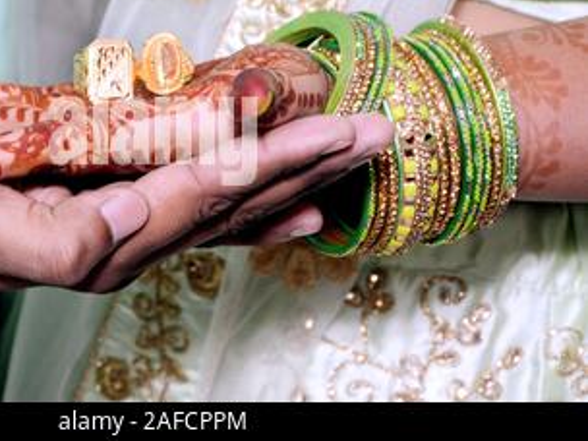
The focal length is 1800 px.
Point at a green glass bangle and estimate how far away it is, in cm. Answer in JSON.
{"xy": [463, 140], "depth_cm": 60.3}
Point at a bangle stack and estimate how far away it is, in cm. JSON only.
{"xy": [428, 140], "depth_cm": 60.2}
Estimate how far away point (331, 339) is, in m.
0.687
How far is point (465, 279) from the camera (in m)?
0.673
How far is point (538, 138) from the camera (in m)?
0.613
